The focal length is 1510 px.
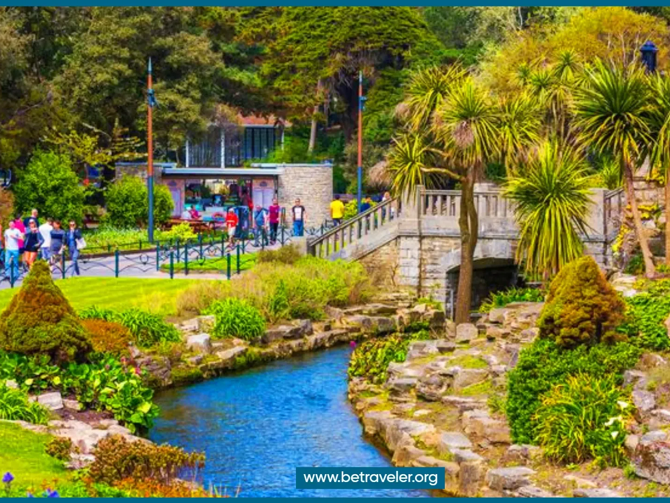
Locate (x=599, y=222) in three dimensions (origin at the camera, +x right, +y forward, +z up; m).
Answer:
(6.56, 37.33, 0.72)

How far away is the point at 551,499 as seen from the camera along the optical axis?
2078cm

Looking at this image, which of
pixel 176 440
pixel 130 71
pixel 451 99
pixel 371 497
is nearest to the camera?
pixel 371 497

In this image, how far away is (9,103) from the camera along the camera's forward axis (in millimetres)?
56077

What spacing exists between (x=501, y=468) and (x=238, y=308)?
1489cm

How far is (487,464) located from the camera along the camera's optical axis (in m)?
23.3

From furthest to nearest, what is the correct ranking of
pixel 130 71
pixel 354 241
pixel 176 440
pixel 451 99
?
pixel 130 71
pixel 354 241
pixel 451 99
pixel 176 440

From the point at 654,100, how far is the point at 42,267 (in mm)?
13395

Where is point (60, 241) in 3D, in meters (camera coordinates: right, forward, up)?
(-8.06, 44.73, 0.31)

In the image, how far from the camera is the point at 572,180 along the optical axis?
114 ft

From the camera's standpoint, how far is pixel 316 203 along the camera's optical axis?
69226 mm

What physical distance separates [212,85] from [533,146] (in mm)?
38951

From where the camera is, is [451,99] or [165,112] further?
[165,112]

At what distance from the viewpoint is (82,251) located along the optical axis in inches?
2009

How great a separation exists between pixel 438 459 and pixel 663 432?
3.91 m

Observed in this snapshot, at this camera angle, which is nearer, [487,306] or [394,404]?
[394,404]

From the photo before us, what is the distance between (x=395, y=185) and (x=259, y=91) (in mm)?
43197

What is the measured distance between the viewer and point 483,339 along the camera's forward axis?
32341 millimetres

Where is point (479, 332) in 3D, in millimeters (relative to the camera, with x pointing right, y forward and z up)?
(3233, 33715, -1801)

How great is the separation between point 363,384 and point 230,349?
4623 millimetres

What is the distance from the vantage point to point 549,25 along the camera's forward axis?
7122 centimetres

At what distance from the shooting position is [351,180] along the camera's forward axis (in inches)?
3032

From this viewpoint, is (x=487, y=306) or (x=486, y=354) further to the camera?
(x=487, y=306)
